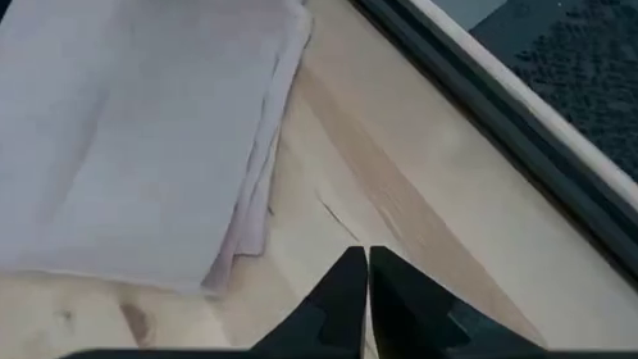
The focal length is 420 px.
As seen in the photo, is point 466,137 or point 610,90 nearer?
point 466,137

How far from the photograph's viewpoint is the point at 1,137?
0.293 metres

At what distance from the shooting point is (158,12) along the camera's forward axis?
318 millimetres

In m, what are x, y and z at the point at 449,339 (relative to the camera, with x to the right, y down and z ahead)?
(0.019, 0.023, 0.059)

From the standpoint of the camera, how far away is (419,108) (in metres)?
0.255

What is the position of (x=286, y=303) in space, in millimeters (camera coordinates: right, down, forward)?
(-17, 66, 221)

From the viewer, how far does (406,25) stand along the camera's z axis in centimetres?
26.1

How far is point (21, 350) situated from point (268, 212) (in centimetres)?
15.9

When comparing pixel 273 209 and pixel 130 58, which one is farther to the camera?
pixel 130 58

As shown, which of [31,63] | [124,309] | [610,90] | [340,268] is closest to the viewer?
[340,268]

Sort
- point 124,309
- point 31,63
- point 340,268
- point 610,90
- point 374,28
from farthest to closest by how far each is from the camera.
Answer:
point 610,90
point 31,63
point 374,28
point 124,309
point 340,268

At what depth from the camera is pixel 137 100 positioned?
288mm

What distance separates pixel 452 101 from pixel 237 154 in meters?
0.136

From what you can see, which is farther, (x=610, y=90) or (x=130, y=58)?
(x=610, y=90)

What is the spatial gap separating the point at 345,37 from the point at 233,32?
8.1cm

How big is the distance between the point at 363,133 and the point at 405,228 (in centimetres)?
6.4

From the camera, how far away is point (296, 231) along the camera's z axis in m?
0.236

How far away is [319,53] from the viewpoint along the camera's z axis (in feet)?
0.923

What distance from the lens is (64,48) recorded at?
1.041 feet

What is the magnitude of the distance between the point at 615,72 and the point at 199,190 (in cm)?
49.3

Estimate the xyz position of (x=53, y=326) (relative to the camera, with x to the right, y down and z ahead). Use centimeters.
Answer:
(-15.2, 8.4, 23.5)

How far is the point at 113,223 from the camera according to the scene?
254mm

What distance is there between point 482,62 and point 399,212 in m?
0.105
